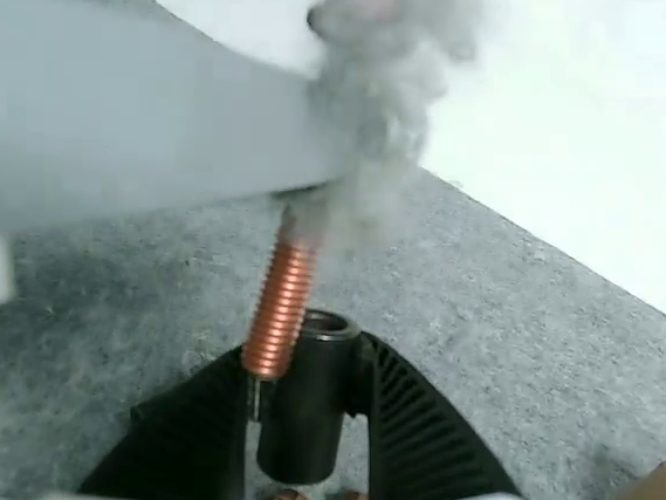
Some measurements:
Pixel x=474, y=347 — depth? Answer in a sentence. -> Relative to the camera, pixel x=474, y=347 sits at a depth of 30.9 cm.
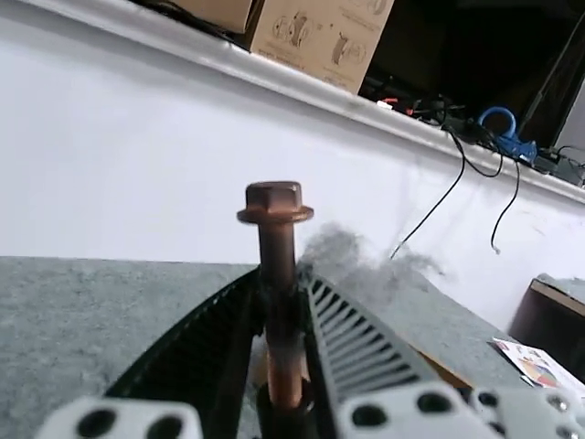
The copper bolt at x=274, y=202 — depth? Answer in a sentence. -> Relative to the camera, the copper bolt at x=274, y=202 sits at a depth of 12.3 cm.
